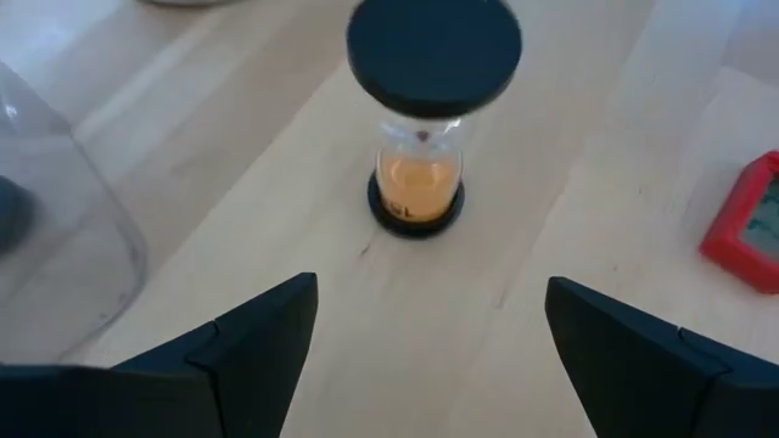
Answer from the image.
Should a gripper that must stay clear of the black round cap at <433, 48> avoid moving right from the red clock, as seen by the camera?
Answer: No
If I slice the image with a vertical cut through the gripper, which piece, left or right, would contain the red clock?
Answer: Right
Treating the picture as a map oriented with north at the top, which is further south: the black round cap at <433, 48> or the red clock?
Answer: The red clock
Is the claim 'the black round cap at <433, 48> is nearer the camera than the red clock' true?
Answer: Yes
